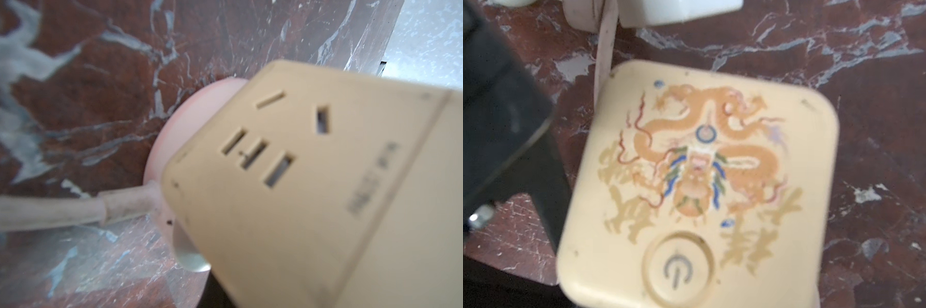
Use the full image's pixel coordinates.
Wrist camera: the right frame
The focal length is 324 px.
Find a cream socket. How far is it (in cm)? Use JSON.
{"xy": [702, 194], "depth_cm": 7.5}
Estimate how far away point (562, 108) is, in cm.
17.1
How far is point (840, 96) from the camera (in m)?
0.16
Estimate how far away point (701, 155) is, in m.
0.08
